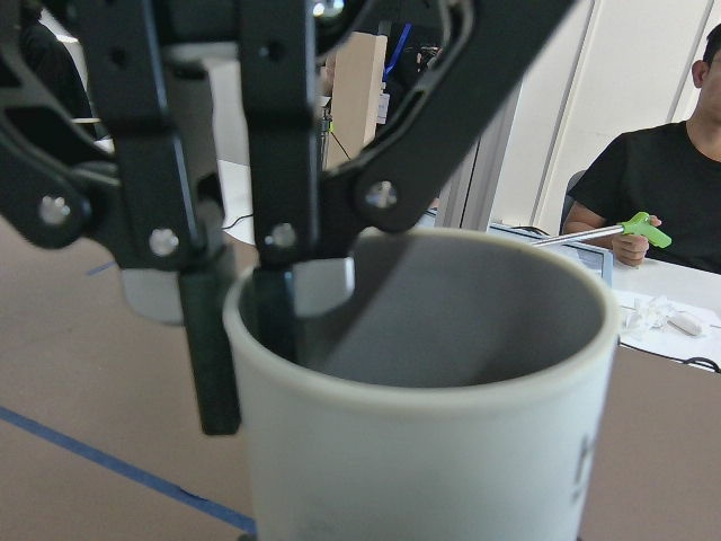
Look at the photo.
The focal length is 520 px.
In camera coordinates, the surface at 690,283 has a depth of 111.6 centimetres.
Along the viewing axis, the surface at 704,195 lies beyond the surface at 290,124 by 119.9 centimetres.
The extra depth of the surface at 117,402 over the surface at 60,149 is 33.1 centimetres.
